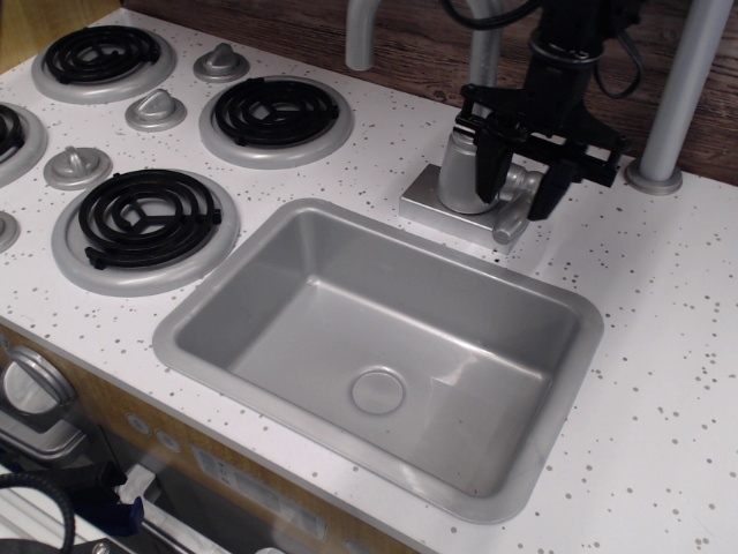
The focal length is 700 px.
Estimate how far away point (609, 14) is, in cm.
34.5
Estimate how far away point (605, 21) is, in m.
0.35
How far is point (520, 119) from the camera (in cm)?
40.2
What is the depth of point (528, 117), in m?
0.40
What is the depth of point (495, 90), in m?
0.42
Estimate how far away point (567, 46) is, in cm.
36.2
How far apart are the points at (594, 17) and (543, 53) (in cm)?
2.9
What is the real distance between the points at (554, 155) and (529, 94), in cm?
4.3
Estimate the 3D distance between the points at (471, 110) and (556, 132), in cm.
5.6
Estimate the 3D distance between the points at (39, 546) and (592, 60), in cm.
33.5
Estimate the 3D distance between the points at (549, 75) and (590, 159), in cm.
6.0
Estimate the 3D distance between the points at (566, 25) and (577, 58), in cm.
1.7
